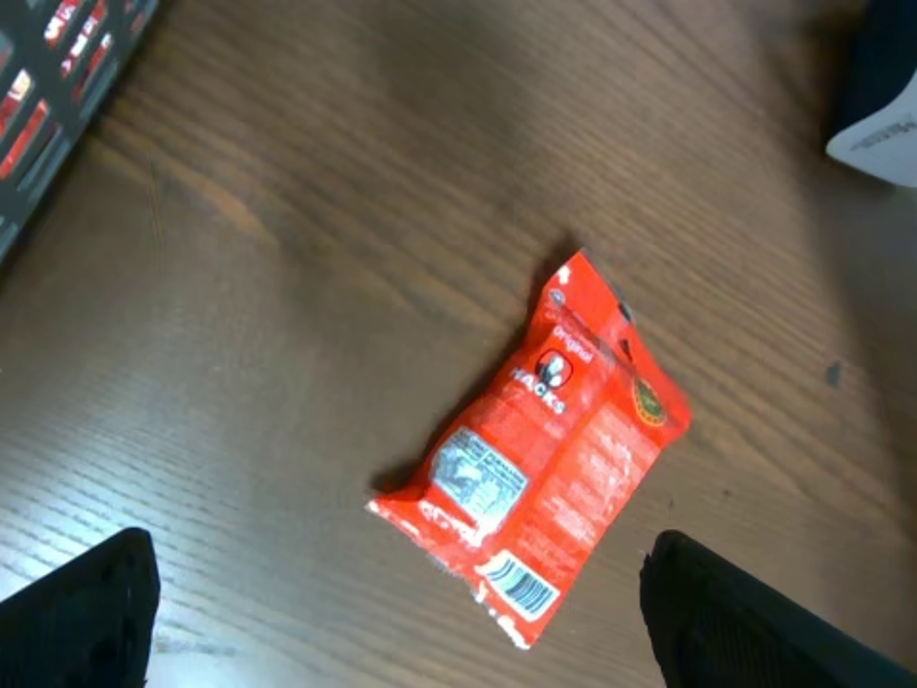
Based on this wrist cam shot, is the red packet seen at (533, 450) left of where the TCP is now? No
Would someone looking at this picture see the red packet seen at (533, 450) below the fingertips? No
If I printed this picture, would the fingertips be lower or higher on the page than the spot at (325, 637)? Higher
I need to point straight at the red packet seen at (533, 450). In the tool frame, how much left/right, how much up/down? Right 6.5 cm, down 10.2 cm
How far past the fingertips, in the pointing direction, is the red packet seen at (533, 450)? About 17.2 cm
